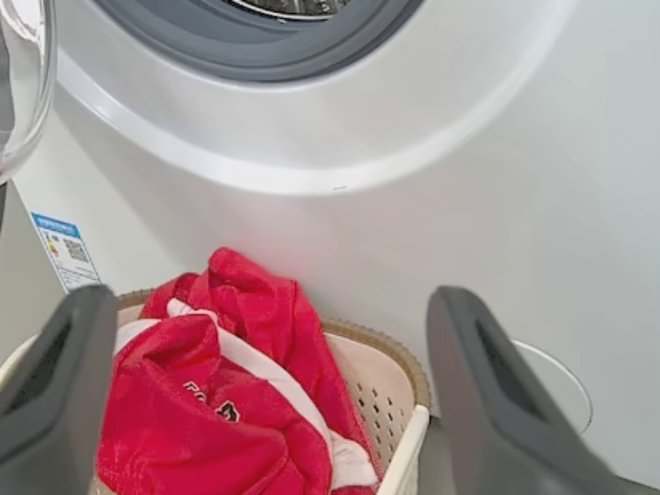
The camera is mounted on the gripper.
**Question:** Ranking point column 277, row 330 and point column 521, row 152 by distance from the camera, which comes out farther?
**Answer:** Point column 277, row 330

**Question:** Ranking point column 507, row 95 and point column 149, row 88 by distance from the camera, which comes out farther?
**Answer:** Point column 149, row 88

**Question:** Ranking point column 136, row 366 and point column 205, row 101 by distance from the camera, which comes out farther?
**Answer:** Point column 205, row 101

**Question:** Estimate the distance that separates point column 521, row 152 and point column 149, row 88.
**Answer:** Around 283 millimetres

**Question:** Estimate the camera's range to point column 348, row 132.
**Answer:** Around 512 millimetres

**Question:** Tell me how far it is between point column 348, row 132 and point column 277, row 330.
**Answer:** Around 150 millimetres

